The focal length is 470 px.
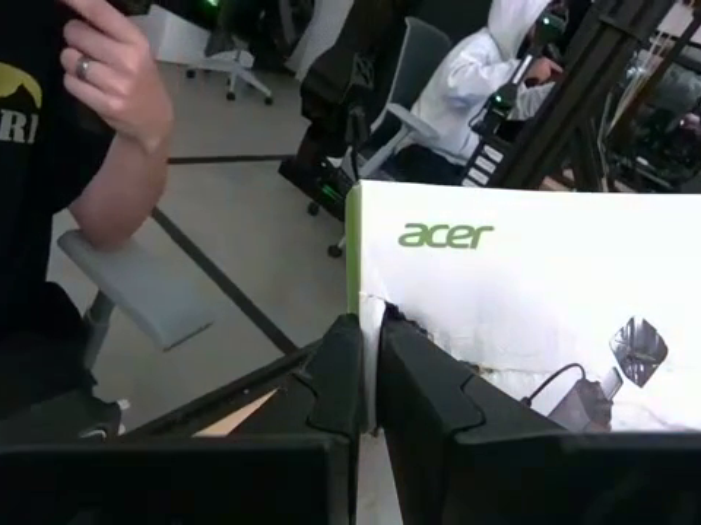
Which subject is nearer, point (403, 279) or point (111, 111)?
point (403, 279)

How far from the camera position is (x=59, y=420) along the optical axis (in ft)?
0.64

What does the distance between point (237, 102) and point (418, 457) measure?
3.61 metres

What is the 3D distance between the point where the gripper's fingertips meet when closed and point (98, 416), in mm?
161

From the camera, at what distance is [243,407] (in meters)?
0.30

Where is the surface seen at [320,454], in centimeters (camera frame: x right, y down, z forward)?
(-0.2, 1.4, 3.5)

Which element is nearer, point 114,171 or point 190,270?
point 114,171

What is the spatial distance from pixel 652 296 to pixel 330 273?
194.7 cm

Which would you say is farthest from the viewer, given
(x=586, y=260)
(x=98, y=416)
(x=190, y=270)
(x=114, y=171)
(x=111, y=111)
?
(x=190, y=270)

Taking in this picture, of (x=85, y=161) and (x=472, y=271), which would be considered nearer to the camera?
(x=472, y=271)

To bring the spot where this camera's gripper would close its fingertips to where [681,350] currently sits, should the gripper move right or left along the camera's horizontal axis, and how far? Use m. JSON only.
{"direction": "right", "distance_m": 0.066}

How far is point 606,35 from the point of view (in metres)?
0.41

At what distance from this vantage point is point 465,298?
9.9cm

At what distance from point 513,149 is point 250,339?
3.932ft

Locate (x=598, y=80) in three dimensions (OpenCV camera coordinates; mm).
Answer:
(214, -157, 417)

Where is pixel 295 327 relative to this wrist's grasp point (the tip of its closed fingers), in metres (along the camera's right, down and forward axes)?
(-0.199, 0.209, 1.552)

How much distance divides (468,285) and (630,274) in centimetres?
3.7

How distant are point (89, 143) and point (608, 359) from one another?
460 millimetres

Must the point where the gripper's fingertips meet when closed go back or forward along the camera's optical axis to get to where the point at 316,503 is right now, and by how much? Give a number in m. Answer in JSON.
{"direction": "back", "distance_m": 0.073}

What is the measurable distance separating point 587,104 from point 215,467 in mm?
472

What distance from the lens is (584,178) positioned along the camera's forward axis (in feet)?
1.45

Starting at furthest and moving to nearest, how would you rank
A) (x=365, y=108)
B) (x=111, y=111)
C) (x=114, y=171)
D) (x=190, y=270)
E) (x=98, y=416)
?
(x=190, y=270) → (x=365, y=108) → (x=114, y=171) → (x=111, y=111) → (x=98, y=416)

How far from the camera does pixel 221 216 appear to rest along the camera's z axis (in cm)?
204.8

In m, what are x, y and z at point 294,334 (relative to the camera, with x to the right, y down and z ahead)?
(-0.193, 0.247, 1.622)

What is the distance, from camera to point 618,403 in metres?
0.10

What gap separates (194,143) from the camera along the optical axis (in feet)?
8.33

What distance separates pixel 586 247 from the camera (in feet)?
0.34
